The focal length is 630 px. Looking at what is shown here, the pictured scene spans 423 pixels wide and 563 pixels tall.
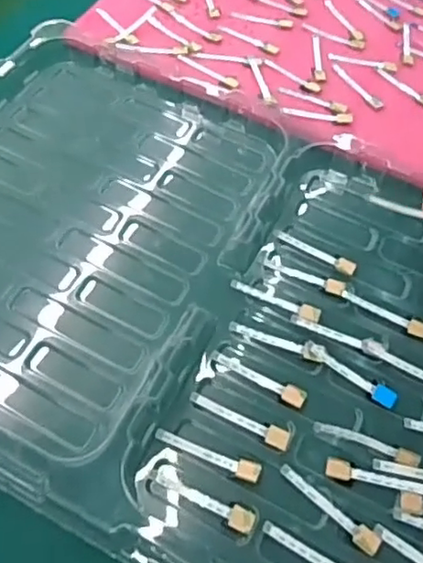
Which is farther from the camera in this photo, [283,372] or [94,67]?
[94,67]

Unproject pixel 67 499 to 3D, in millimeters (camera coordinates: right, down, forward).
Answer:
(-70, 104, 324)

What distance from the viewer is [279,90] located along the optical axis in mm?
495

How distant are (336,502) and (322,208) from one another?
192mm

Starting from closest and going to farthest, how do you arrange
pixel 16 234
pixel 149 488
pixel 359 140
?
pixel 149 488 < pixel 16 234 < pixel 359 140

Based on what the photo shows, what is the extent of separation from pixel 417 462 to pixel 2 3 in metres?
0.530

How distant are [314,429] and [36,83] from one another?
33.2 cm

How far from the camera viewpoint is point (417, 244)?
0.439 meters

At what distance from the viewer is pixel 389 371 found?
0.391 m

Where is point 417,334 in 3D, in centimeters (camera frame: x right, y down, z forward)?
(13.0, 3.2, 40.6)

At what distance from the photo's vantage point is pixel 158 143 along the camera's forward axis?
1.545 feet

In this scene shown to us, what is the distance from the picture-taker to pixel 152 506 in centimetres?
33.9

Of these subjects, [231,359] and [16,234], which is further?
[16,234]

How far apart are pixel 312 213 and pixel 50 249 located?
0.597 ft

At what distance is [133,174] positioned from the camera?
1.502 ft

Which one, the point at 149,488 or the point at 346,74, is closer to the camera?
the point at 149,488

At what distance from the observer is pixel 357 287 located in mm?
422

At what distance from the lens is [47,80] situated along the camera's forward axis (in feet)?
1.602

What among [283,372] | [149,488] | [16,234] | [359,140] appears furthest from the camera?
[359,140]

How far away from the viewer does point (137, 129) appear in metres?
0.476

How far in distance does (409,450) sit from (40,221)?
27.3cm

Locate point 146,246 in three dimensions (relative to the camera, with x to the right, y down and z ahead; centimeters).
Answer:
(-4.4, -2.5, 42.8)

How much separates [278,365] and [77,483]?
13.2cm
